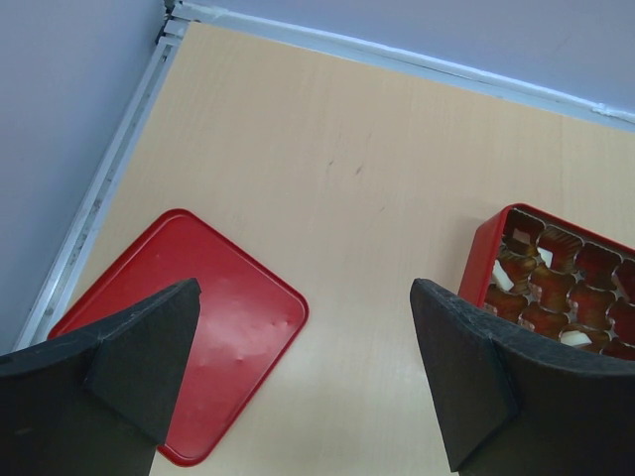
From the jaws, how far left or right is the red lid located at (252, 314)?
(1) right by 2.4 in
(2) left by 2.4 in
(2)
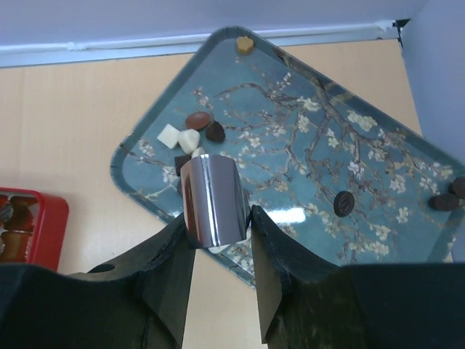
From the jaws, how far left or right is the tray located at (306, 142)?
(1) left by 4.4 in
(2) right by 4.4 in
(2)
